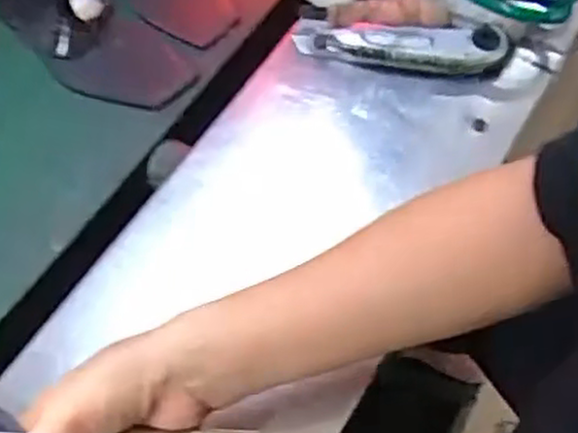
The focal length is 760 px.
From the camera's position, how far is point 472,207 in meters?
0.389

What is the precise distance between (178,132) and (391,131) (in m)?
0.166

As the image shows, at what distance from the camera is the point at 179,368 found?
1.284 ft

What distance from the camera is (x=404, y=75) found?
576 mm

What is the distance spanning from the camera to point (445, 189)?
0.407 metres

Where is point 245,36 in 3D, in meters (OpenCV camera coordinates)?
(-0.035, -0.147, 0.632)

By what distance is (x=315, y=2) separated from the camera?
615mm

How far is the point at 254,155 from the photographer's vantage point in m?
0.568

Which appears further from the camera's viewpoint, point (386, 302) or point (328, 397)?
point (328, 397)

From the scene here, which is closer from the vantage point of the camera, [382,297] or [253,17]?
[382,297]

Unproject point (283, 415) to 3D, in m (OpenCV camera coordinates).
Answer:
(-0.004, 0.128, 0.481)

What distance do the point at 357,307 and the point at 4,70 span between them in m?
0.397

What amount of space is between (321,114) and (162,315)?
191 millimetres

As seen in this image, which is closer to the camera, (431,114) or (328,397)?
(328,397)

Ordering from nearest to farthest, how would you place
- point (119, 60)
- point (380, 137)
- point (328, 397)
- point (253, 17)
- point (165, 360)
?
point (165, 360) < point (328, 397) < point (380, 137) < point (119, 60) < point (253, 17)

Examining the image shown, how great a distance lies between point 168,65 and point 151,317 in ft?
0.687

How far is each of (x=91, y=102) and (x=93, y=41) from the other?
2.16 inches

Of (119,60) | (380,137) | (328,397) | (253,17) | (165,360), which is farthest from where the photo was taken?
(253,17)

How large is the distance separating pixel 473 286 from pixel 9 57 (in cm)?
44.5

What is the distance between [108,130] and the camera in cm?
61.6

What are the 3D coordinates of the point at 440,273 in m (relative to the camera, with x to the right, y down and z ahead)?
(0.079, 0.030, 0.389)

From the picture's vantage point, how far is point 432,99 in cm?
57.2

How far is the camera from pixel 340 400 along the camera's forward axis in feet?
1.578
